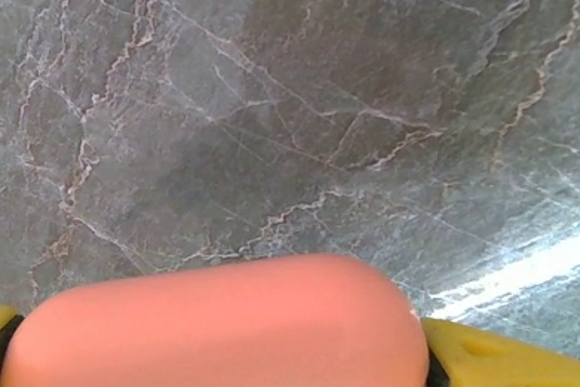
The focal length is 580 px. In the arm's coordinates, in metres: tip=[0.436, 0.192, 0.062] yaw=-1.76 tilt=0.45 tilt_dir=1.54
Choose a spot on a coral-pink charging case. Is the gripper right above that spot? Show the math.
Coral-pink charging case: pixel (214, 368)
Going straight down, the gripper lands at: (224, 343)
Gap right in the image ≈ 0.006 m
Gap up in the image ≈ 0.015 m, after correcting for the viewing angle (in raw pixels, the point is below the landing spot)
Image right, in the arm's axes = (cos(yaw), sin(yaw)) = (cos(-1.76), sin(-1.76)) = (-0.188, -0.982)
Image up, in the arm's axes = (-sin(yaw), cos(yaw)) = (0.982, -0.188)
Move = gap right · image right + gap up · image up = 0.006 · (-0.188, -0.982) + 0.015 · (0.982, -0.188) = (0.014, -0.009) m
Target = tip + move = (0.436, 0.192) + (0.014, -0.009) = (0.450, 0.183) m
Distance to move = √(0.014² + (-0.009)²) = 0.017 m
Lined up (within 0.02 m)? 0.017 < 0.02, so yes
